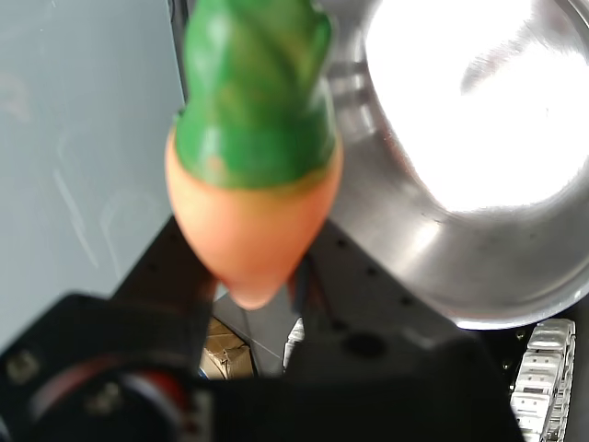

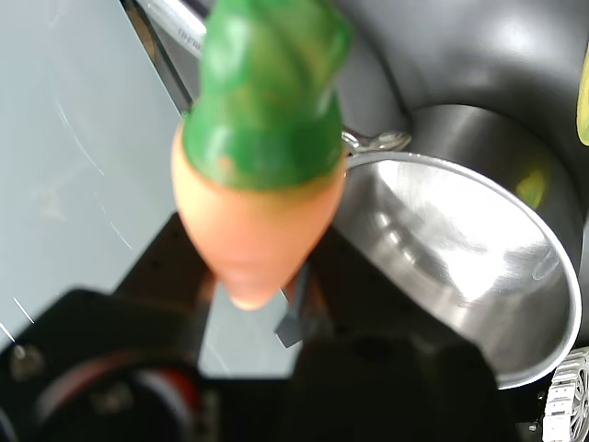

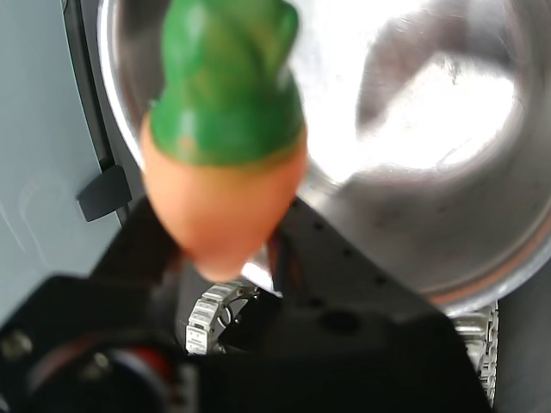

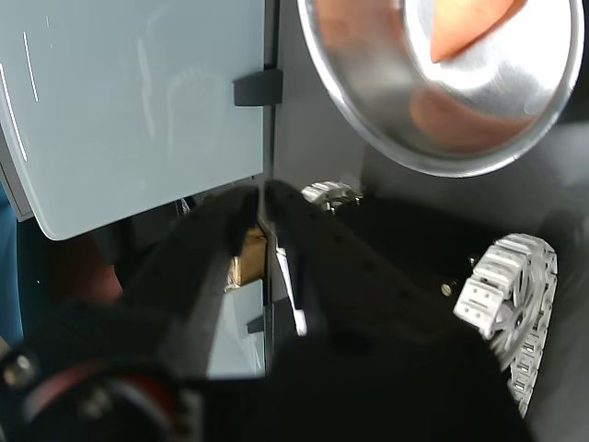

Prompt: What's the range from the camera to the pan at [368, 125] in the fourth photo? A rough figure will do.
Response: 0.25 meters.

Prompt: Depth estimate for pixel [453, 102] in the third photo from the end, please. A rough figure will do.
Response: 0.26 meters.

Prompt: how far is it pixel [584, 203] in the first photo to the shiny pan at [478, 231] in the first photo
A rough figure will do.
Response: 0.09 meters.

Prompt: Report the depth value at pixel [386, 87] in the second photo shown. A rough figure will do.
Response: 0.29 meters.

